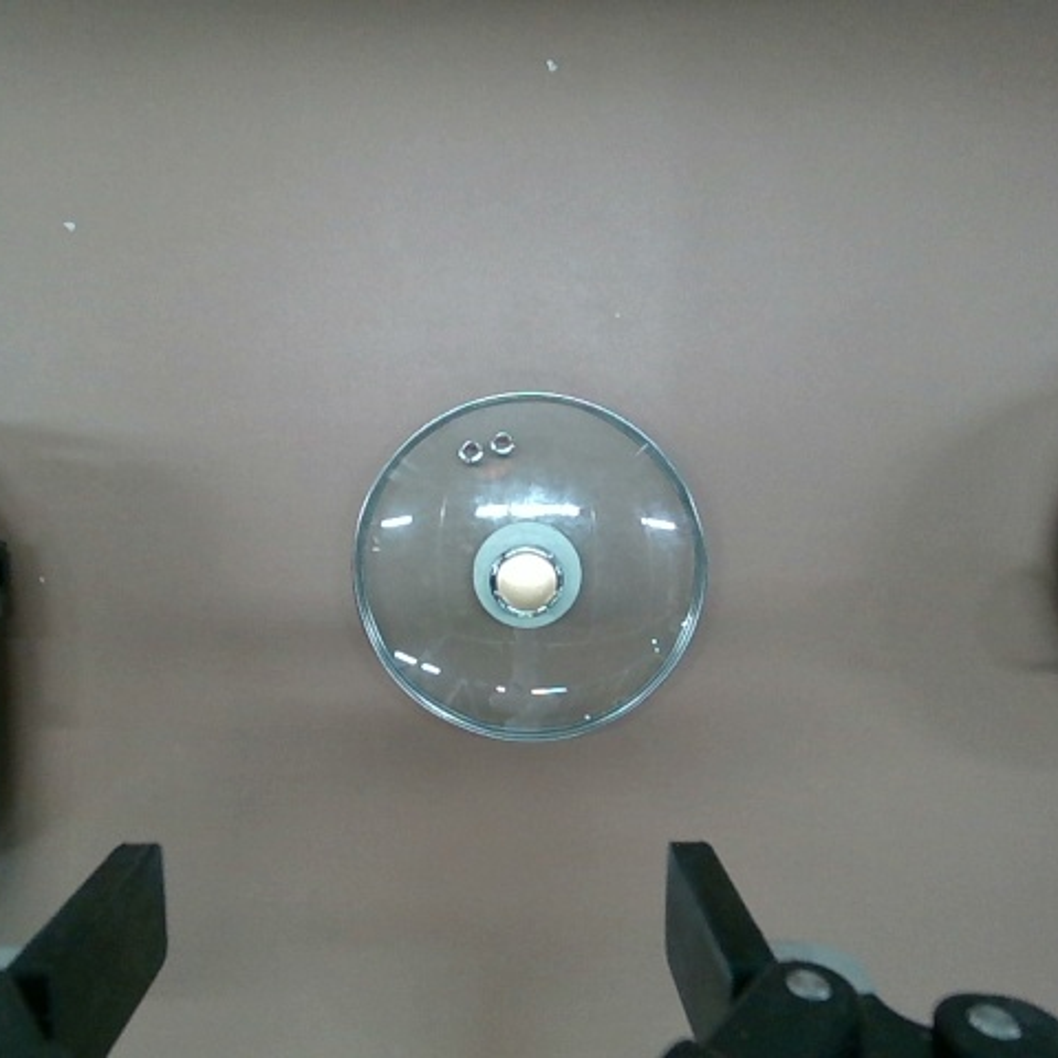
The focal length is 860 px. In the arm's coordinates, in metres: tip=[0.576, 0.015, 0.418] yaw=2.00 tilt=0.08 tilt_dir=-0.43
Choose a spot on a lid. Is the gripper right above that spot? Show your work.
Lid: pixel (532, 578)
Spot straight below the gripper: (493, 546)
Error right in the image ≈ 0.025 m
Error up in the image ≈ -0.019 m
Image right, in the arm's axes = (cos(yaw), sin(yaw)) = (cos(2.00), sin(2.00)) = (-0.416, 0.909)
Image up, in the arm's axes = (-sin(yaw), cos(yaw)) = (-0.909, -0.416)
Move = error right × image right + error up × image up = 0.025 × (-0.416, 0.909) + (-0.019) × (-0.909, -0.416) = (0.007, 0.031) m
Goal = tip + move = (0.576, 0.015) + (0.007, 0.031) = (0.583, 0.046) m
Distance to move = √(0.007² + 0.031²) = 0.032 m
Lined up (within 0.02 m)? 0.032 ≥ 0.02, so no
